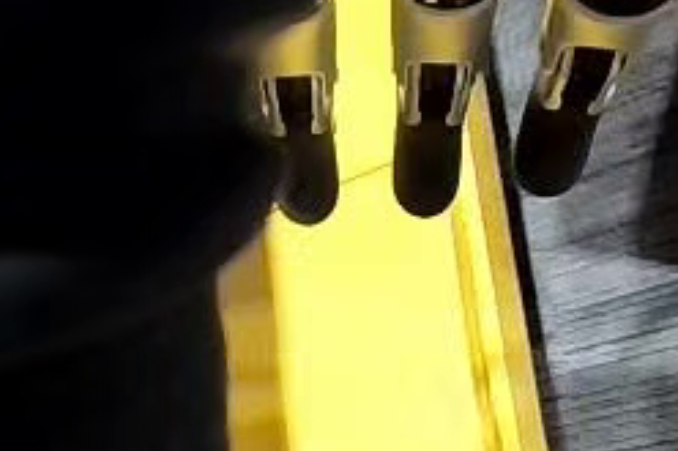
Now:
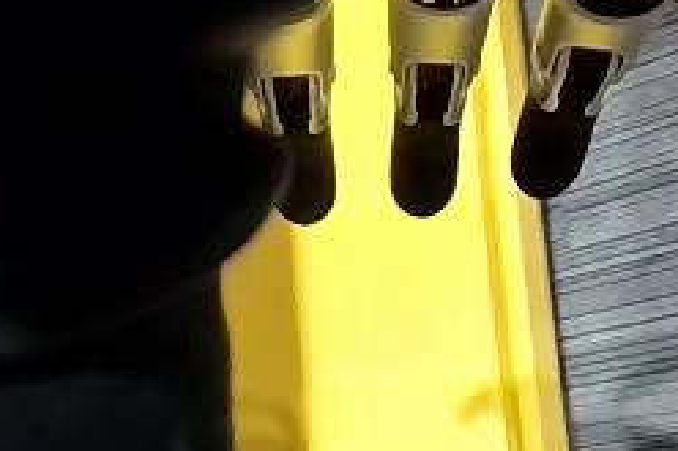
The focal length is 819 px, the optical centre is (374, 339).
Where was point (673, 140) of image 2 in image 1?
out of view
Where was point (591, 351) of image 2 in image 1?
out of view
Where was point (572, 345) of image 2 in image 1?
out of view
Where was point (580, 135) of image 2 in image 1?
on the gripper
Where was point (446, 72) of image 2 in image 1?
on the gripper
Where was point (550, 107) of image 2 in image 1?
on the gripper
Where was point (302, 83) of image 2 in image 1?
on the gripper
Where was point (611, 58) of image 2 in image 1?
on the gripper
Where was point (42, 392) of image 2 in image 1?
on the gripper
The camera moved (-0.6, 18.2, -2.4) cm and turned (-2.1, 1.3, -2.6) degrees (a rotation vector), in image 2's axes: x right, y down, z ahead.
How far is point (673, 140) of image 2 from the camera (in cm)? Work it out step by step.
Same point in image 1: out of view, so can't triangulate
Estimated depth ≈ 58.0 cm
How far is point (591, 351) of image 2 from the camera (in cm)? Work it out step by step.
Same point in image 1: out of view, so can't triangulate
Estimated depth ≈ 60.0 cm
